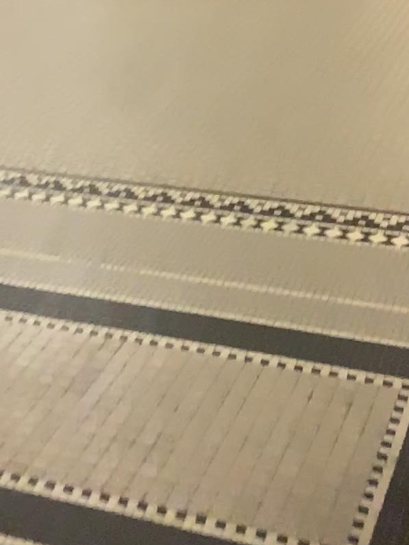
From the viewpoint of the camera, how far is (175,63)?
4.40 metres

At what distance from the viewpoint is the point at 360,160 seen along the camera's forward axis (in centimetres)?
349

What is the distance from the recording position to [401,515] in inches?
82.5

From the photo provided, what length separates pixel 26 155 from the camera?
3676mm

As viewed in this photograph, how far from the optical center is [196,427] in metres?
2.37

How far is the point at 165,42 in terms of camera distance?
4.62 meters

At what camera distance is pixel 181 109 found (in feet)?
13.0

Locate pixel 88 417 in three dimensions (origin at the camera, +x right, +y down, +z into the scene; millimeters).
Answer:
(-252, 311, 2417)

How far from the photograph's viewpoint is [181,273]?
295cm

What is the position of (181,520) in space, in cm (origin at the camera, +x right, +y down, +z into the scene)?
(-5, 46, 213)

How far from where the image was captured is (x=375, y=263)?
2921 mm

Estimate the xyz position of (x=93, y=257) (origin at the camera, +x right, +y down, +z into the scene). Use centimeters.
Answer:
(-31, -4, 305)
